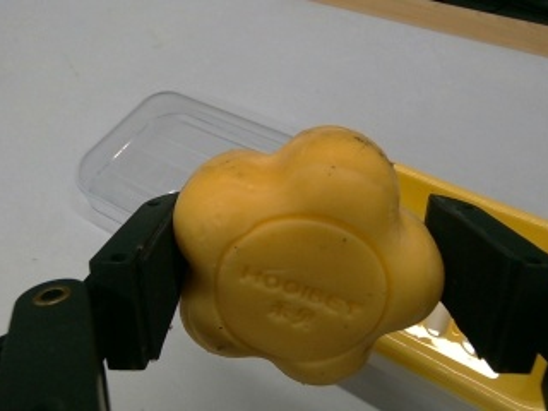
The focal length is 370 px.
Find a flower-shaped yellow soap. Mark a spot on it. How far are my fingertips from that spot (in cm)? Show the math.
Where the fingertips would meet: at (302, 227), depth ~ 11.2 cm
Flower-shaped yellow soap: at (315, 276), depth ~ 7.3 cm
Forward = object depth - fingertip depth = 7.3 - 11.2 = -3.9 cm
Right of the fingertips ~ 0.0 cm
Down from the fingertips ~ 0.7 cm
Straight-line distance = sqrt(forward**2 + right**2 + down**2) = sqrt((-3.9)**2 + 0.0**2 + 0.7**2) = 4.0 cm
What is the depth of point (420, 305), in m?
0.078
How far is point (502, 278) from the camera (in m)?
0.069
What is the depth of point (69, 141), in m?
0.260
